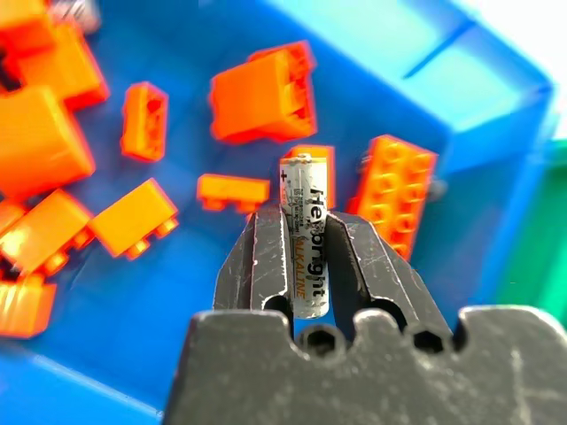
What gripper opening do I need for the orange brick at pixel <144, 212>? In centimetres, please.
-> 1.9 cm
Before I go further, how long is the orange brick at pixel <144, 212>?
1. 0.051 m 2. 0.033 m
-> 2. 0.033 m
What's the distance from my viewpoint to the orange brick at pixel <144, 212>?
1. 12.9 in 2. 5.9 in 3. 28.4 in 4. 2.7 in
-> 2. 5.9 in
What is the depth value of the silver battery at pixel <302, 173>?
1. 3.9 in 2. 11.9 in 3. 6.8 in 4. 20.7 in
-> 1. 3.9 in
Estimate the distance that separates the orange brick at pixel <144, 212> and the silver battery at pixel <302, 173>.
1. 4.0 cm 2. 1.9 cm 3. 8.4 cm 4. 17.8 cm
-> 3. 8.4 cm
